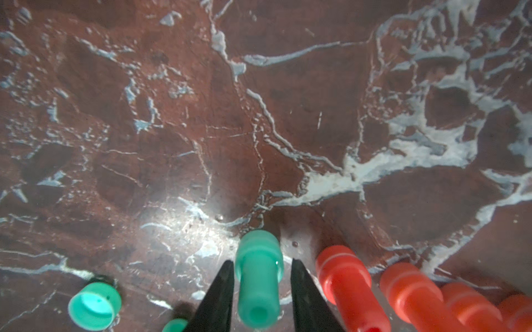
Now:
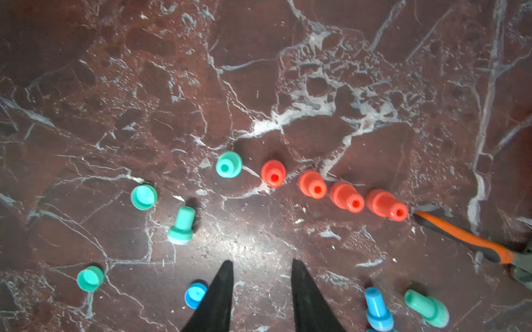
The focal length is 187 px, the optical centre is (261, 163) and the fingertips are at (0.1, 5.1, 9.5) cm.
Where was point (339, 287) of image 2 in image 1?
out of view
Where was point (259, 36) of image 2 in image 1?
out of view
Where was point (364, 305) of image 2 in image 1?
out of view
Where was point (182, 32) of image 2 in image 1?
out of view
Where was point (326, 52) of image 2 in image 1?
[483, 30]
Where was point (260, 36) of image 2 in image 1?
out of view
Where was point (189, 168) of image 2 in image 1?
[179, 256]
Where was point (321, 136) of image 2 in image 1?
[438, 205]
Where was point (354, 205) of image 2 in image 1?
out of view
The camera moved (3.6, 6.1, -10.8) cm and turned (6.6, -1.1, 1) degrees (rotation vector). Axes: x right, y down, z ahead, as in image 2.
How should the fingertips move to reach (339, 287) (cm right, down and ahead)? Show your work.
Same point in image 1: out of view, so can't triangulate
Depth by eye ≈ 22.9 cm
Right of the camera ≈ 9.6 cm
Down from the camera ≈ 14.2 cm
Offset = (right, down, depth) - fingertips = (9.6, 14.2, 22.9) - (0.1, 5.1, 9.5) = (9.5, 9.1, 13.4) cm
If I closed now, would that point be between the fingertips? no
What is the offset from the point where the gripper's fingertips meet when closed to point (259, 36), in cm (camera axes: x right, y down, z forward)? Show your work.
Same point in image 1: out of view, so can't triangulate
Depth by eye ≈ 20.1 cm
Right of the camera ≈ -0.3 cm
Down from the camera ≈ -12.7 cm
Offset = (right, down, depth) - fingertips = (-0.3, -12.7, 20.1) - (0.1, 5.1, 9.5) = (-0.4, -17.8, 10.6) cm
If I closed now, would that point be between the fingertips? no
